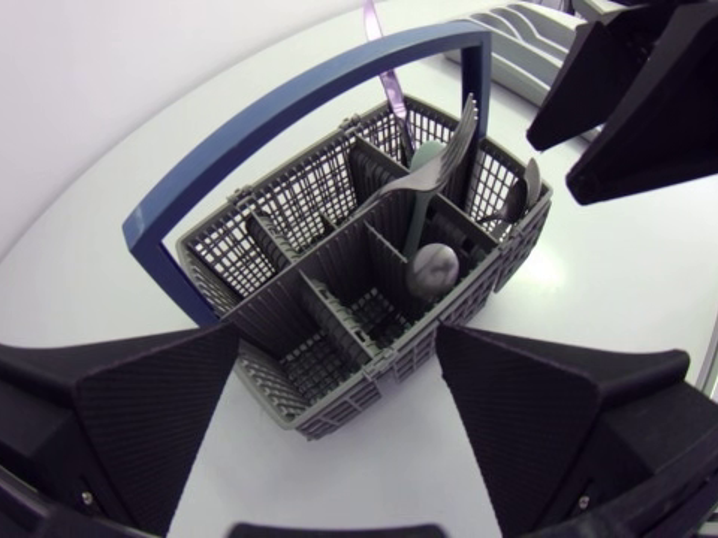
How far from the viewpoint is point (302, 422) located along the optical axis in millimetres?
155

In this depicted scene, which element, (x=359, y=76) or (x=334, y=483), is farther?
(x=334, y=483)

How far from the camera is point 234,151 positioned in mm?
106

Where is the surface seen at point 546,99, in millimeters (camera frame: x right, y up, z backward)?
(93, 79, -131)

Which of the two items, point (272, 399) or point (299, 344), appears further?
point (299, 344)

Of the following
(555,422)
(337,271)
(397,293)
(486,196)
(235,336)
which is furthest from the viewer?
(486,196)

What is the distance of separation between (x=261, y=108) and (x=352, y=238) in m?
0.114

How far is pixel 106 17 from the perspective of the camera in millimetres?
322

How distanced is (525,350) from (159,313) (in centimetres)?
36.0

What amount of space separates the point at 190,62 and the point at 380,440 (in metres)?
0.677

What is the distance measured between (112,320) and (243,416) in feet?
0.682

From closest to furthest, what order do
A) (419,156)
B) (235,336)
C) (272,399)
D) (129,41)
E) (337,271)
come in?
1. (235,336)
2. (272,399)
3. (419,156)
4. (337,271)
5. (129,41)

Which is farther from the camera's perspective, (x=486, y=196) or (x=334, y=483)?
(x=486, y=196)

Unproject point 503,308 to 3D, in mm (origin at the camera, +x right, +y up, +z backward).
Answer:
(130, -37, -285)

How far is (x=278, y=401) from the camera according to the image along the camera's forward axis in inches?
6.71

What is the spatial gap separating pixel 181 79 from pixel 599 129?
710mm

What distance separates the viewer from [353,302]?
28.0 cm

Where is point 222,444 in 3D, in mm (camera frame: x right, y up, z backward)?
(-117, -159, -255)

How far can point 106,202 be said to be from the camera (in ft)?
1.374

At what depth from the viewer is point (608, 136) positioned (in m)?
0.076

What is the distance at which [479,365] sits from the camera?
0.084 meters

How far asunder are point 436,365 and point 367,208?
0.148 metres

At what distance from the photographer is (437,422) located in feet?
0.818
